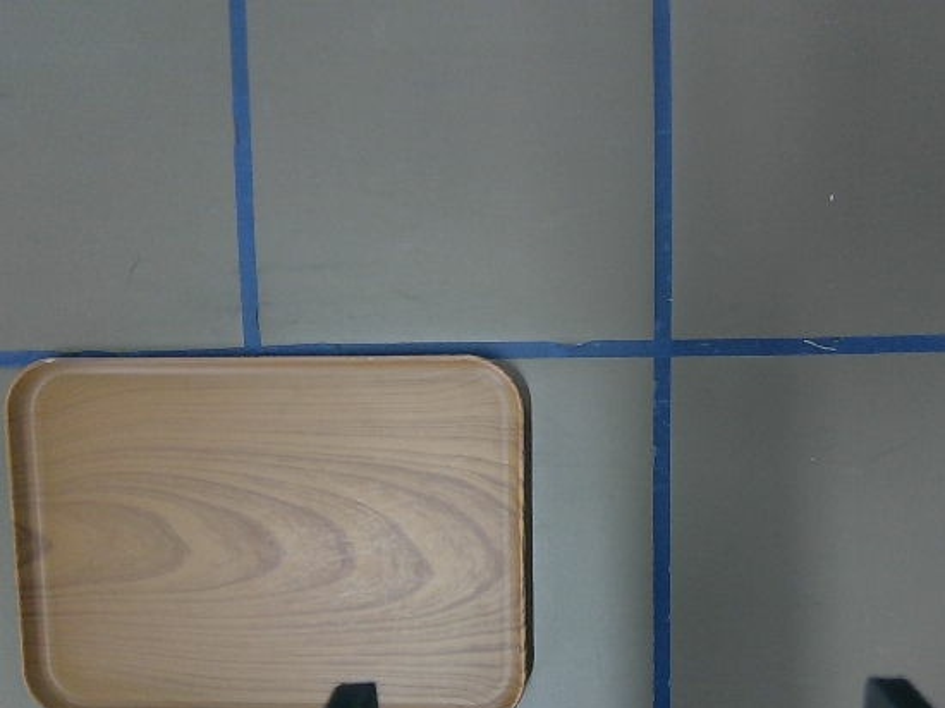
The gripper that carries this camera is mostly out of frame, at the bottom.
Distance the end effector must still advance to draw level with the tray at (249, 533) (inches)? Close to 12.6 inches.
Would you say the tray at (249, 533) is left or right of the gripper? Left for the tray at (249, 533).
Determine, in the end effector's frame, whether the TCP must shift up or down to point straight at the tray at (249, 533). It's down.
